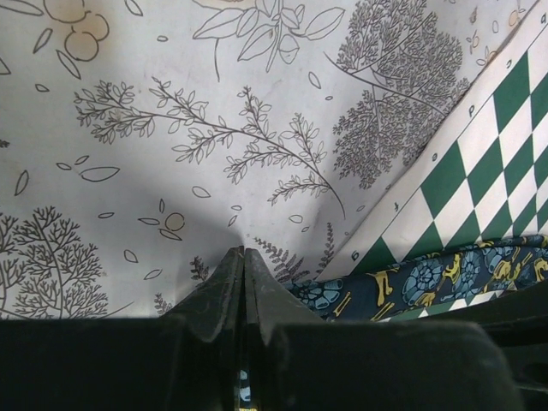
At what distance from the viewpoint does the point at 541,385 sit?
12.0 cm

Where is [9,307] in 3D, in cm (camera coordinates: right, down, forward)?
(-8.1, 3.1, 10.6)

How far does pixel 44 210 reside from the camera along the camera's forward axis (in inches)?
4.05

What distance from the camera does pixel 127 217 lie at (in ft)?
0.391

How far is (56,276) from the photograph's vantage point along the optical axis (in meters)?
0.112

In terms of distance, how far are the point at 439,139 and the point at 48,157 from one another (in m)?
0.194

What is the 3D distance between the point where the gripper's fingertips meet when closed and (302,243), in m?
0.038

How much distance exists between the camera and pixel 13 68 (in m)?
0.087

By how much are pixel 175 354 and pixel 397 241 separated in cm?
20.9

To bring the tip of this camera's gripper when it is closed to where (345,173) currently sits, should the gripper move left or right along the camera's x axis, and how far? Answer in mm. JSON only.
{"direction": "right", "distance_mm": 46}

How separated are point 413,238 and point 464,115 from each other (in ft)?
0.256

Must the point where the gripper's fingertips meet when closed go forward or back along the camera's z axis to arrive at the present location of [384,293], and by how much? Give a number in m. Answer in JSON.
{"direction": "forward", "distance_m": 0.064}

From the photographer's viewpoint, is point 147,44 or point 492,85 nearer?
point 147,44

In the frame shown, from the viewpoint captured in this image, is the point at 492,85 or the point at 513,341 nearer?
the point at 513,341

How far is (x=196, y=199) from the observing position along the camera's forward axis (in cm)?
13.3

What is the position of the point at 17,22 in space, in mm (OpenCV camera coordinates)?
(-62, -44, 85)

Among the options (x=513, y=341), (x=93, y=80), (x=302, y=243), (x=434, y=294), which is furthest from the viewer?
(x=434, y=294)

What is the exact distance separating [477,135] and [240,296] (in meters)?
0.207

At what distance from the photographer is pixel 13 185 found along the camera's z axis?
96 millimetres

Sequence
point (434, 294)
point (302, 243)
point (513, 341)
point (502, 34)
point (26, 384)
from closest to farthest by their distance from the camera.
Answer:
point (26, 384), point (513, 341), point (302, 243), point (502, 34), point (434, 294)

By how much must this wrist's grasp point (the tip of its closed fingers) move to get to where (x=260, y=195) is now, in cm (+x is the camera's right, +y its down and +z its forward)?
(0.7, -2.4, 0.2)

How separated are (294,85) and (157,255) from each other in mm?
82

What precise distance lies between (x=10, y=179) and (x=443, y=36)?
0.192m

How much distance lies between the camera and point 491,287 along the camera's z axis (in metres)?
0.314

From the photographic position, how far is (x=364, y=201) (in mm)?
194

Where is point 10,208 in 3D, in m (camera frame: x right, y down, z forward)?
(-0.074, 0.001, 0.097)

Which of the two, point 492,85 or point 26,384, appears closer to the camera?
point 26,384
